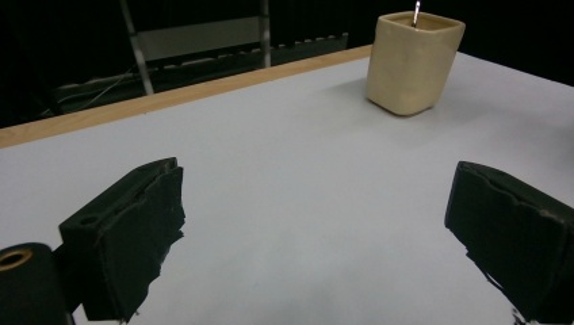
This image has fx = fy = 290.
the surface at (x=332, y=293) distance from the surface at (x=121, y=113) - 39.1 cm
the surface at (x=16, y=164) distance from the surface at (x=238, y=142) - 23.0 cm
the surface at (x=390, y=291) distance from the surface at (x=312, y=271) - 5.6 cm
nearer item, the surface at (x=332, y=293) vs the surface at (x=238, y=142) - The surface at (x=332, y=293)
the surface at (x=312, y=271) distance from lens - 21.6 cm
